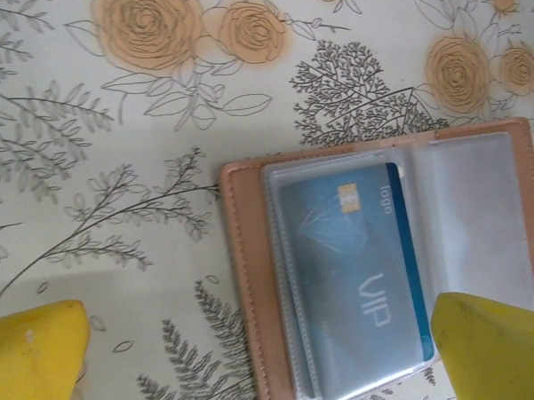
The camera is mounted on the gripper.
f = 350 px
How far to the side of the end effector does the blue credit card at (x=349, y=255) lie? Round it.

Relative to the jaws, the side-to-side position of the blue credit card at (x=349, y=255) is 0.04 m to the right.

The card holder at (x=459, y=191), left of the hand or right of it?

For alignment with the card holder at (x=459, y=191), the direction of travel is right.

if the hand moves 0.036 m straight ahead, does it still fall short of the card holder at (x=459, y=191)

yes

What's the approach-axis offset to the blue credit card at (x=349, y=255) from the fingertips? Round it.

Along the gripper's pointing direction, the blue credit card at (x=349, y=255) lies ahead of the fingertips by 0.04 m.

